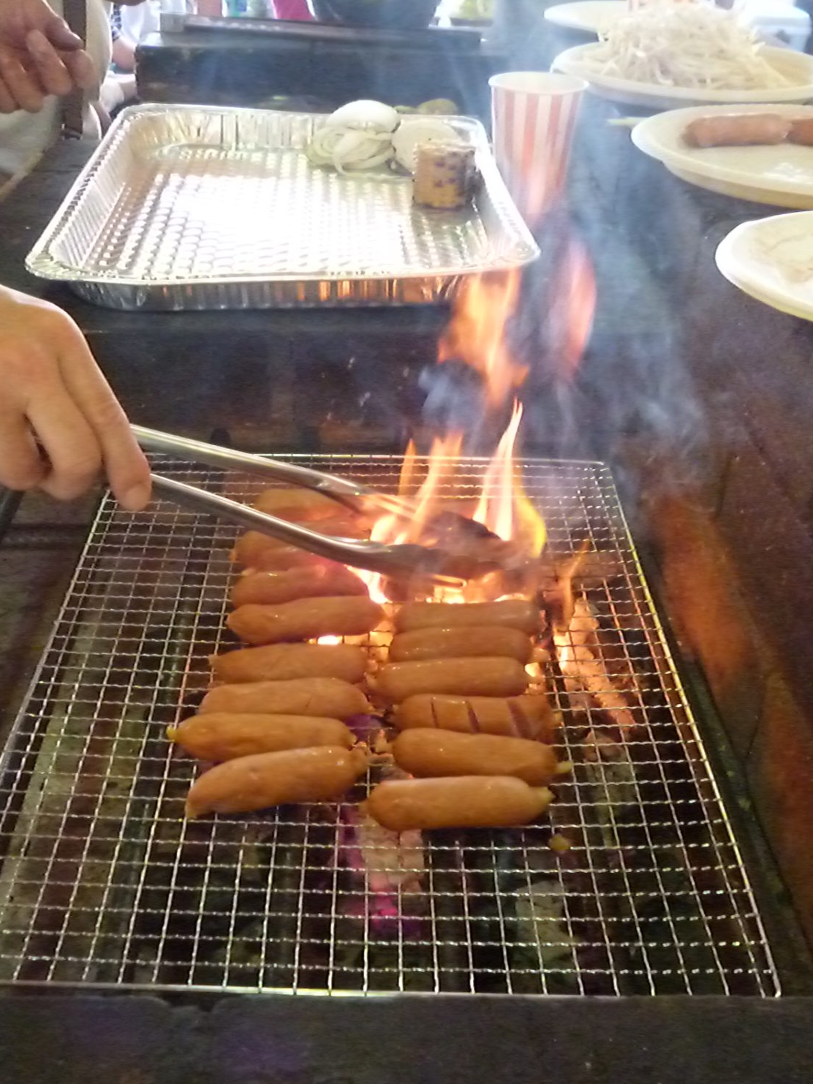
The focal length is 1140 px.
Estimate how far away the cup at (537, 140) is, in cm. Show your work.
Edge pixels: (564, 74), (531, 228)
Physical size ≈ 10.5 cm
Size in the image = √((564 - 531)² + (228 - 74)²) = 157 px
Depth = focal length · physical size / size in the image = 1140 · 10.5 / 157 = 76.2 cm
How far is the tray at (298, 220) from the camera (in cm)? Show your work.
Edge pixels: (26, 255), (538, 255)
Physical size ≈ 32.6 cm
Size in the image = 538 - 26 = 512 px
Depth = focal length · physical size / size in the image = 1140 · 32.6 / 512 = 72.6 cm
